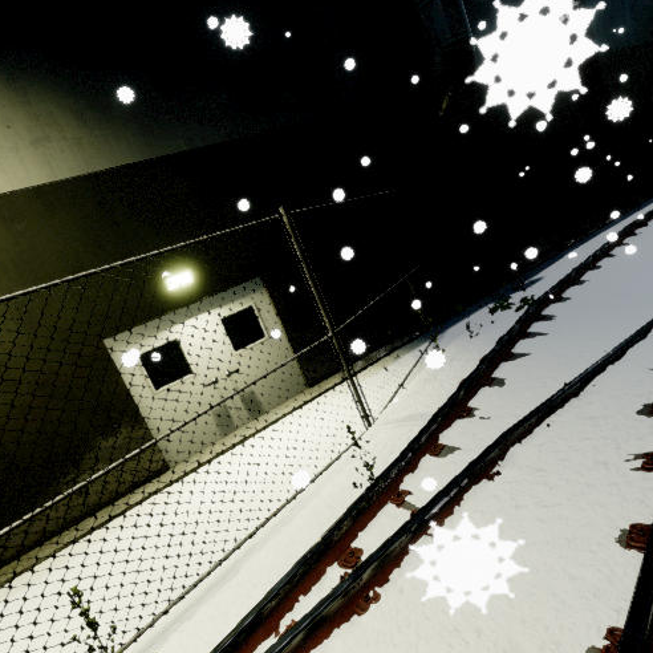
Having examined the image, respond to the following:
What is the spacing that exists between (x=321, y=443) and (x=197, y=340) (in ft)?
10.3

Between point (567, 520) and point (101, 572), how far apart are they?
5.13 m

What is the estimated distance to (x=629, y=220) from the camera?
12.0 m

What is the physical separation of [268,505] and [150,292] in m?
4.24

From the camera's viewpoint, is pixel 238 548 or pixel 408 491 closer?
pixel 408 491

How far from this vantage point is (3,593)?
17.8 ft

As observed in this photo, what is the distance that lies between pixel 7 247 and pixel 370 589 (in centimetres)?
681

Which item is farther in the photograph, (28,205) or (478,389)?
(28,205)

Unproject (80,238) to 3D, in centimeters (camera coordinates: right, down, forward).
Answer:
(-392, -138, 681)

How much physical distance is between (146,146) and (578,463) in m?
7.70

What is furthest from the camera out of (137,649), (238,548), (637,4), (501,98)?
(637,4)

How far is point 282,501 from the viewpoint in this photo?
4958 millimetres

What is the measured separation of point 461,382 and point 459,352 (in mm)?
1424

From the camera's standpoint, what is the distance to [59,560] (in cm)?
572

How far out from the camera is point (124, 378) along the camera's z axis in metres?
7.07

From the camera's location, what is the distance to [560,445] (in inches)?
143

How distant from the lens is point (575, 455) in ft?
11.2

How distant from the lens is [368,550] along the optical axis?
3.30 m

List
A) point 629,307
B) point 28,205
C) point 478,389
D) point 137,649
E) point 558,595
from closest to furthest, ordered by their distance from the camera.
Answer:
point 558,595 < point 137,649 < point 478,389 < point 629,307 < point 28,205

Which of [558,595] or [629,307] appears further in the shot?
[629,307]

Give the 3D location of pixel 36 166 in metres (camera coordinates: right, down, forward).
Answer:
(-4.43, -2.42, 6.59)

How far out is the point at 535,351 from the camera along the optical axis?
5.71 m

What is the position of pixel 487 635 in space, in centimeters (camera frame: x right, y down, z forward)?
(91, 174, 231)
